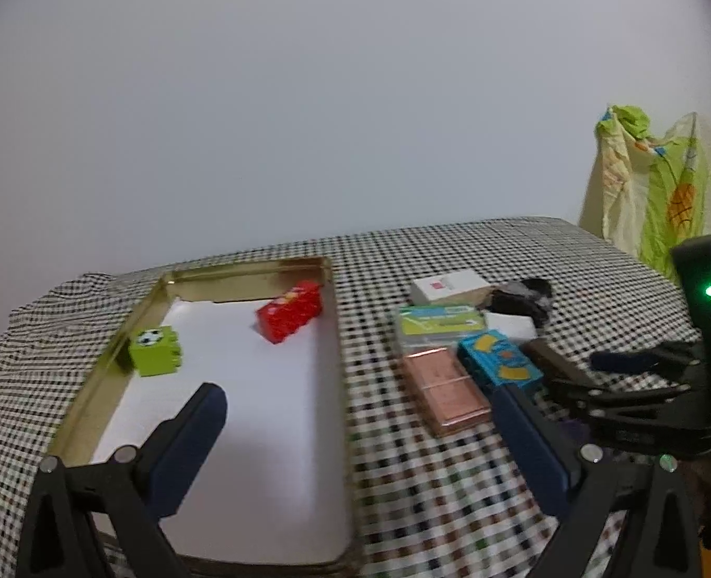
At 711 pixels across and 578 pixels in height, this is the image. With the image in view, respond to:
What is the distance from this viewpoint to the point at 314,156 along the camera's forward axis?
445mm

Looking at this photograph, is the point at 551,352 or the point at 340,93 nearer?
the point at 551,352

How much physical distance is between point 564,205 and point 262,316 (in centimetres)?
62.5

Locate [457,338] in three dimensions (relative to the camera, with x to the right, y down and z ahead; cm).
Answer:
(8.1, 3.9, 24.3)

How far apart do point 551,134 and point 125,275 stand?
0.813 metres

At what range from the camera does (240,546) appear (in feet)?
0.405

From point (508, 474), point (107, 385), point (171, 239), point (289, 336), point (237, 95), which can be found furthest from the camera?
point (171, 239)

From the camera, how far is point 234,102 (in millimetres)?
376

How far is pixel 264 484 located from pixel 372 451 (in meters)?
0.070

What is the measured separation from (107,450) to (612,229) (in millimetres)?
877

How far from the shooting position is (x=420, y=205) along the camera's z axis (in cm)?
52.2

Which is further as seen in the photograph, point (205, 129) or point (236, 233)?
point (236, 233)

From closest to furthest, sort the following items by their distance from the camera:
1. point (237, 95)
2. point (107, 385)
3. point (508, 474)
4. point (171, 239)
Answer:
point (508, 474) < point (107, 385) < point (237, 95) < point (171, 239)

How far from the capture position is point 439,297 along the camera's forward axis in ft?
0.968

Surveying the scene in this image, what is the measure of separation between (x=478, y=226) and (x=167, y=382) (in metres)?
0.512

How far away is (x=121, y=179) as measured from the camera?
38.6cm

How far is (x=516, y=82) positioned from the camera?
0.421m

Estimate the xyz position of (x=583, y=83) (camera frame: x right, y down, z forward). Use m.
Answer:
(0.452, -0.410, 0.416)

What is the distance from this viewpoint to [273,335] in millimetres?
274

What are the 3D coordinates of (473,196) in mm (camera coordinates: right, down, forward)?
(210, -164, 529)

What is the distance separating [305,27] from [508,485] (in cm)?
54.0

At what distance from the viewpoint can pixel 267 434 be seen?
0.194m

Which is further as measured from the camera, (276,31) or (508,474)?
(276,31)
